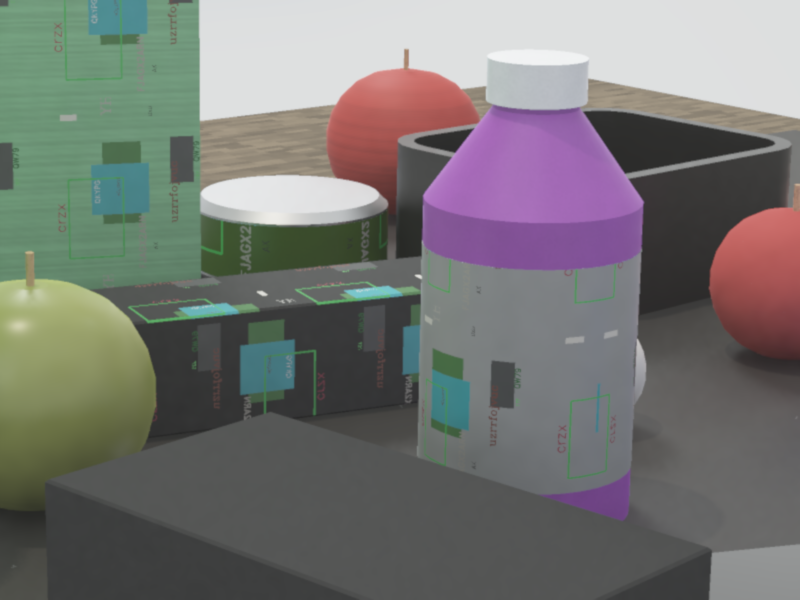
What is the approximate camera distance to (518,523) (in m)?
0.56

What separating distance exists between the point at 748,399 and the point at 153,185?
233 mm

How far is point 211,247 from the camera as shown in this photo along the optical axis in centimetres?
93.2

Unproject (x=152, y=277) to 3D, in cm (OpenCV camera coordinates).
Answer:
(-9.3, -0.9, 83.1)

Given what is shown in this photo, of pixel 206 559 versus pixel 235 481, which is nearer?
pixel 206 559

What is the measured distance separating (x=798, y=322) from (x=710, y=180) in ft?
0.39

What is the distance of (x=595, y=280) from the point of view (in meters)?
0.64

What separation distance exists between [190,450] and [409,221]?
351mm

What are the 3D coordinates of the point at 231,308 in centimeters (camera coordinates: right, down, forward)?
(-5.7, 0.3, 74.6)

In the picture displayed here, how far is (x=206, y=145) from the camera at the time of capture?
232.44 inches

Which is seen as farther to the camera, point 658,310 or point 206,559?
point 658,310

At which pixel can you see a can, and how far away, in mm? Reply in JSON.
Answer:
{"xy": [290, 224], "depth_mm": 915}

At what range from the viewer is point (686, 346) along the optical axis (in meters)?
0.86

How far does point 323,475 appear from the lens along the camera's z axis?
59.0 cm

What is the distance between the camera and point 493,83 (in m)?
0.64

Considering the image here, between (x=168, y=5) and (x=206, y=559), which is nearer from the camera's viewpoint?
(x=206, y=559)

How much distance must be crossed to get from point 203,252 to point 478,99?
227.97 inches

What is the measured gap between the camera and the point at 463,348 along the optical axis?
646mm
